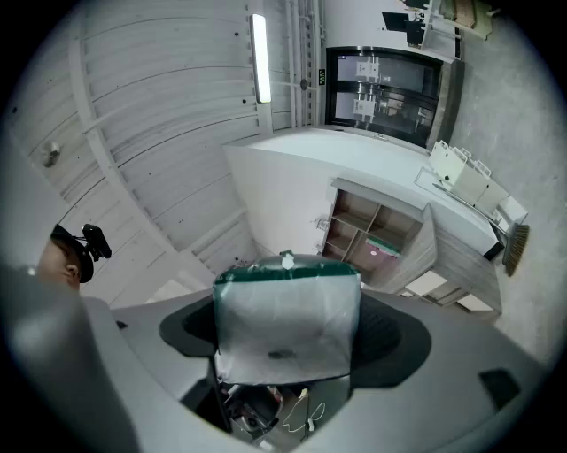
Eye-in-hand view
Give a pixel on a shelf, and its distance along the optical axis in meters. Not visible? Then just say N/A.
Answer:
column 372, row 233, 0.82 m
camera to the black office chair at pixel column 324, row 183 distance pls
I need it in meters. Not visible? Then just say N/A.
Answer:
N/A
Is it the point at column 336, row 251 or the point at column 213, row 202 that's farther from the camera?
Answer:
The point at column 213, row 202
